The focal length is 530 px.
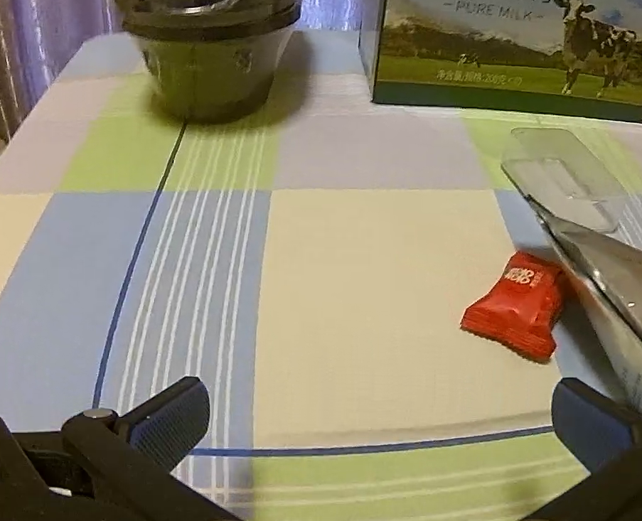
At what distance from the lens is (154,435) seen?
4.28 inches

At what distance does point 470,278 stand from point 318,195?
105mm

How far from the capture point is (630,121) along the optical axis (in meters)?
0.428

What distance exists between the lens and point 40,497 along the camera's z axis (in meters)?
0.064

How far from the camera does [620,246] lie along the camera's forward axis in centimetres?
23.5

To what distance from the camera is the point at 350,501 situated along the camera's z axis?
0.628 ft

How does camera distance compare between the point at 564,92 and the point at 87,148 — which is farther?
the point at 564,92

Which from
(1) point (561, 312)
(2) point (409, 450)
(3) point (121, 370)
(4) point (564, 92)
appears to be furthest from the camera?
(4) point (564, 92)

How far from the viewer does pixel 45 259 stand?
0.275 m

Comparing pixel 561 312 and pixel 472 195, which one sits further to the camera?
pixel 472 195

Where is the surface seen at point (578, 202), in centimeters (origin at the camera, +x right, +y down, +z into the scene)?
(17.3, -4.0, 32.9)

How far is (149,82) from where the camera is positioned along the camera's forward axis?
425 mm

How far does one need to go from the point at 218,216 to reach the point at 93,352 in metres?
0.111

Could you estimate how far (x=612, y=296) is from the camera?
0.679 ft

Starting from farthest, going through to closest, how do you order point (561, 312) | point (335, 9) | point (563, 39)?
point (335, 9)
point (563, 39)
point (561, 312)

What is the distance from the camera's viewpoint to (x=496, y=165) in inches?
14.10

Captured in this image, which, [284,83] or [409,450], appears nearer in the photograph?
[409,450]

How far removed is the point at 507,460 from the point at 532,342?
0.060m

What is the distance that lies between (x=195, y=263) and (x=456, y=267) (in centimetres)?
14.1

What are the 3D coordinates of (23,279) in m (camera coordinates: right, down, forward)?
(-0.166, 0.011, 0.263)

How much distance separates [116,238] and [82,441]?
0.222 metres

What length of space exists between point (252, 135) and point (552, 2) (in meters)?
0.250

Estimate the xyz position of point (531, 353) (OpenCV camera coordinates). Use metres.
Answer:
(0.100, 0.045, 0.238)
